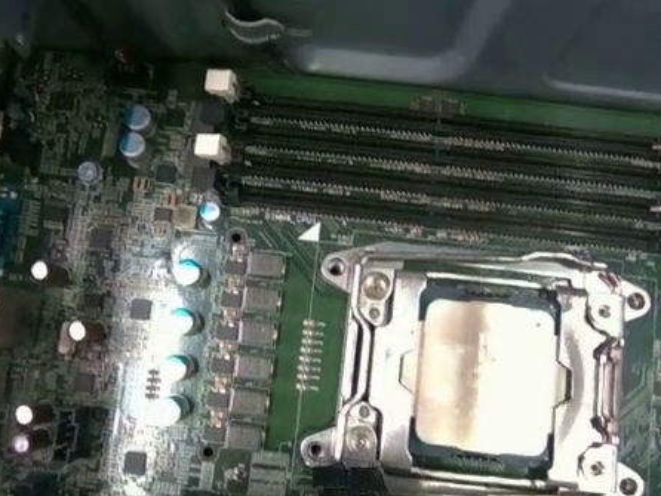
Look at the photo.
From where this photo was taken, how far away is the cpu at pixel (486, 376)? Answer in a sentence.

From where the picture was taken, the cpu at pixel (486, 376) is about 0.174 m away.

How far away does the spot at (236, 154) sit from the point where this was shot? Answer in a sentence.

The spot at (236, 154) lies at roughly 0.178 m from the camera.

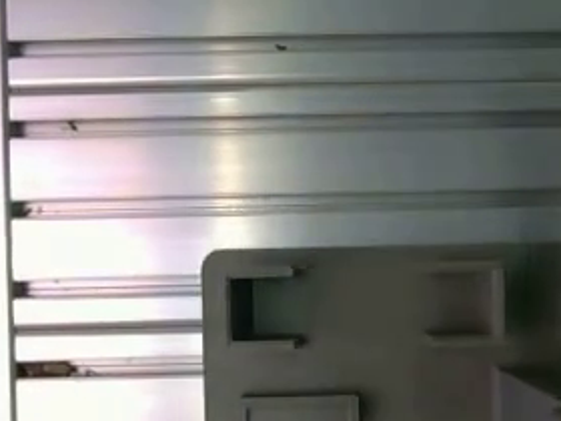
From where this photo was taken, how far away is the spot at (23, 153)? Answer in a sentence.

From where the picture was taken, the spot at (23, 153) is about 0.410 m away.

How far away does the spot at (273, 187) sit from the point where this was shot? Answer in a sentence.

The spot at (273, 187) lies at roughly 0.398 m from the camera.

